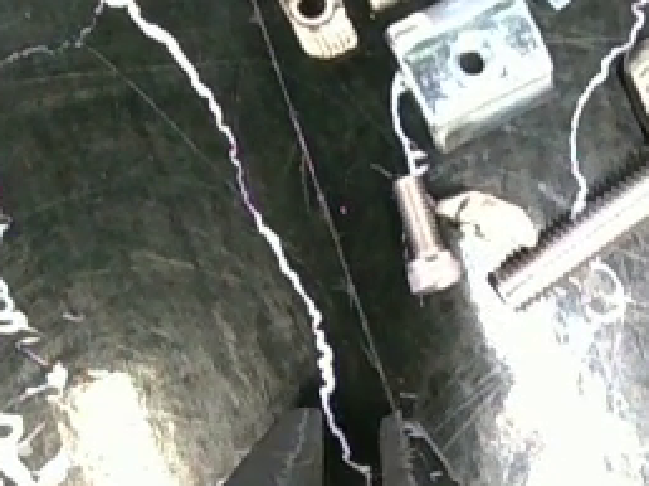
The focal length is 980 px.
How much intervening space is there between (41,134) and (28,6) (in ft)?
0.06

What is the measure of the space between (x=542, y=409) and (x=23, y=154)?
0.09m

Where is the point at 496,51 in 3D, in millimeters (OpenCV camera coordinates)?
(24, -26, 138)

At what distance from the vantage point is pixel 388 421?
0.480ft

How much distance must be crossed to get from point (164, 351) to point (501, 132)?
0.200 feet

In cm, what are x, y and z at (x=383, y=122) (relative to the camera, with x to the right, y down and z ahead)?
(0.9, -1.8, 14.8)

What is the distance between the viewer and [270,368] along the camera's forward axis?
5.95 inches

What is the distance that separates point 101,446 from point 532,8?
3.68 inches

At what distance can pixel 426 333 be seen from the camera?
0.491 ft

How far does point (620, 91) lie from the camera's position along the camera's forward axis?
0.15 metres

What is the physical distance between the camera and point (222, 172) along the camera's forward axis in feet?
0.49

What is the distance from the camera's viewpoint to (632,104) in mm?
145

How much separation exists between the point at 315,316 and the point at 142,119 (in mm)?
39

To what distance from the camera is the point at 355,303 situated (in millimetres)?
150

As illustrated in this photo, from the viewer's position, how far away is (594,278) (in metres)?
0.15

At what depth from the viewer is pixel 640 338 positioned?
0.15 metres

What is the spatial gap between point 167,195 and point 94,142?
0.044 ft

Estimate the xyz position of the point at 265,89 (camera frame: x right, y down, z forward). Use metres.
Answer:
(-0.009, -0.023, 0.149)
